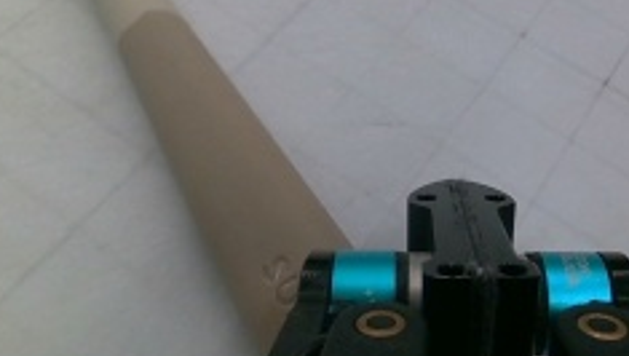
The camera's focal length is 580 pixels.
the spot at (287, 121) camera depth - 0.133 m
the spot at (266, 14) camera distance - 0.146 m
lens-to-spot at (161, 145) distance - 0.130 m
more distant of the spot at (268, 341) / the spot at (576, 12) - the spot at (576, 12)
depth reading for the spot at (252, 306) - 0.102 m
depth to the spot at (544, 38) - 0.142 m
